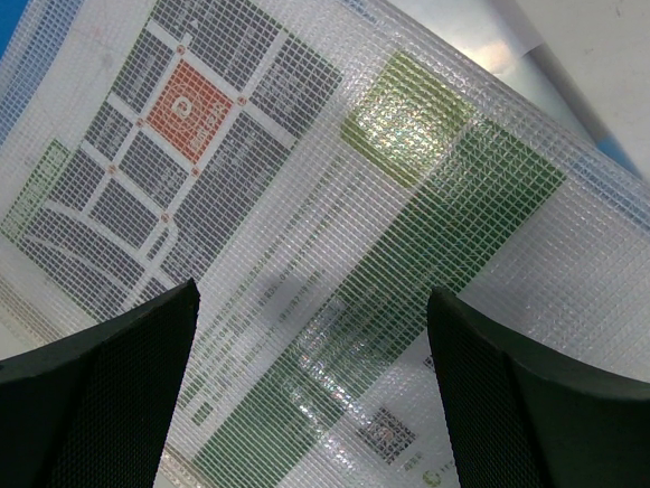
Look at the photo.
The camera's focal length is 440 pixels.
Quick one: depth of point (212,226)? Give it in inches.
Maybe 7.8 in.

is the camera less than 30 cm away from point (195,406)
yes

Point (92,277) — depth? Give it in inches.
8.6 in.

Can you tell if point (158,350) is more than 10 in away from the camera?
no

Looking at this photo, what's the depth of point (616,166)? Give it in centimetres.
15.2 cm from the camera.

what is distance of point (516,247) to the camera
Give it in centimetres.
The camera is 16.3 cm from point (516,247).

